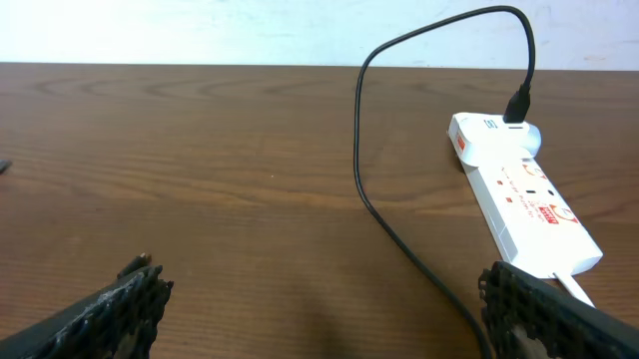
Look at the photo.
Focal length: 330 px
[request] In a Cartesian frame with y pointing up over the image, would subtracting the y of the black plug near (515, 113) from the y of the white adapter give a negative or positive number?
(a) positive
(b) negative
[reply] (b) negative
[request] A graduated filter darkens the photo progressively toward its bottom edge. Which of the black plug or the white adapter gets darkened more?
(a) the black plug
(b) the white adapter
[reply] (b) the white adapter
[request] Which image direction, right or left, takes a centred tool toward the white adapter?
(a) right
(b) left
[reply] (a) right
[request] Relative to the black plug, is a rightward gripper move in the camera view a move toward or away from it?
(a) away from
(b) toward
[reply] (b) toward
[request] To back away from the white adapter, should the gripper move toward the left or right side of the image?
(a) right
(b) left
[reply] (b) left
